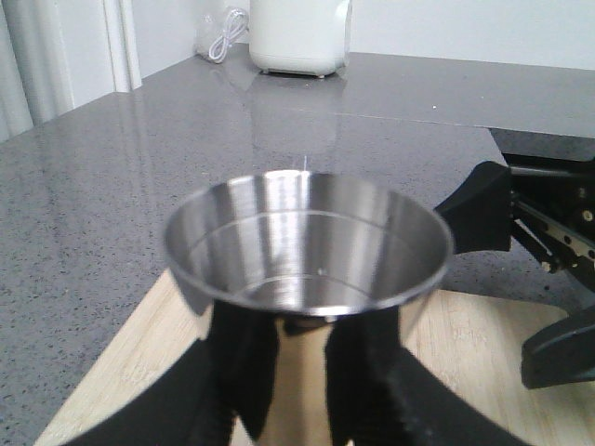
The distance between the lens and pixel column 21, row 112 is 604 millimeters.
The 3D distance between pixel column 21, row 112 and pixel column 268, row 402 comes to 662 millimeters.
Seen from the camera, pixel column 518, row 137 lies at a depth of 730 millimeters.
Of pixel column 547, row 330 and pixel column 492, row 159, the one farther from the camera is pixel column 492, row 159.
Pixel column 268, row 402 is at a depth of 67 millimeters.
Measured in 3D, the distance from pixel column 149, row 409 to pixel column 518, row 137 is 770 millimeters.
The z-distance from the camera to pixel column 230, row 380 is 76 millimeters.
